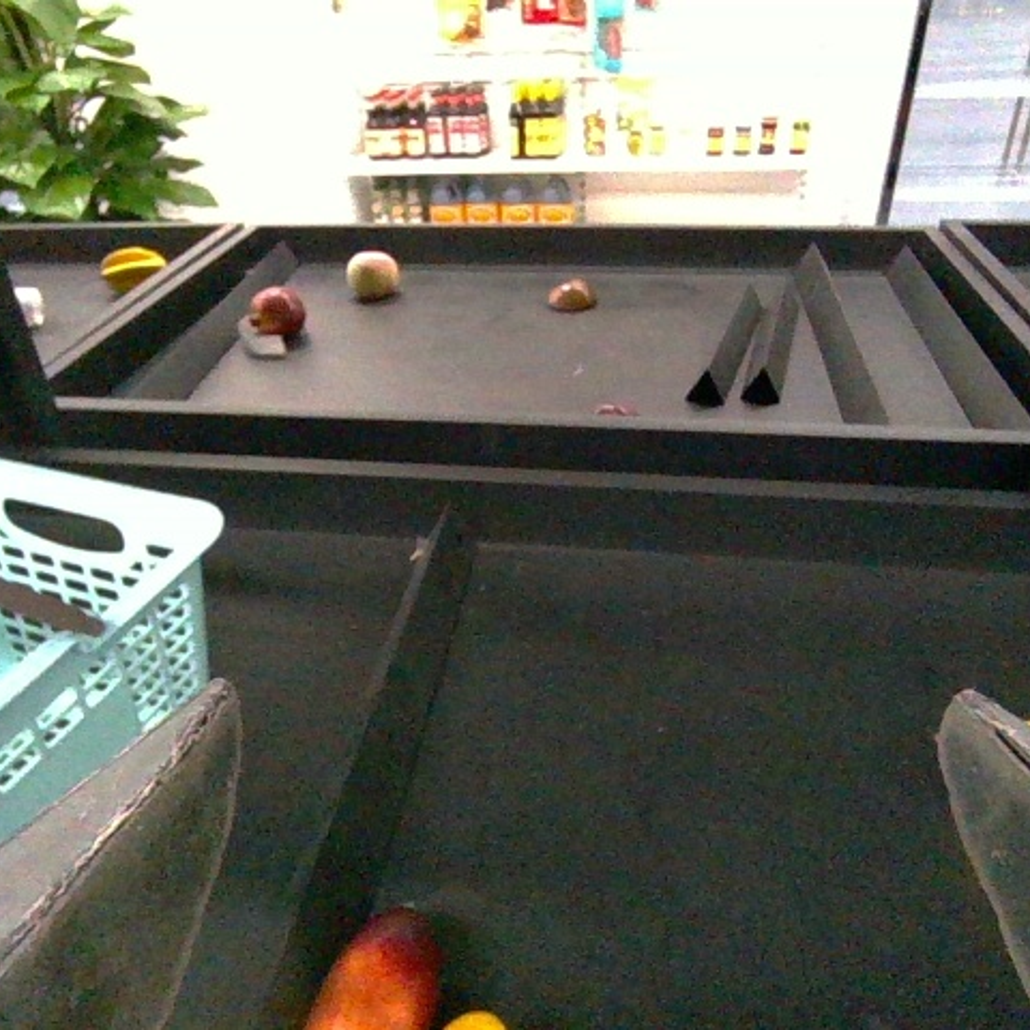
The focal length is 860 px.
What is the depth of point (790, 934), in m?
0.507
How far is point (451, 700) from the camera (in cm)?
67.2
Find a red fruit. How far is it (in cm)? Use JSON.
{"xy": [380, 970], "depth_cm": 44.6}
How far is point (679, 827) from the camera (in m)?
0.571
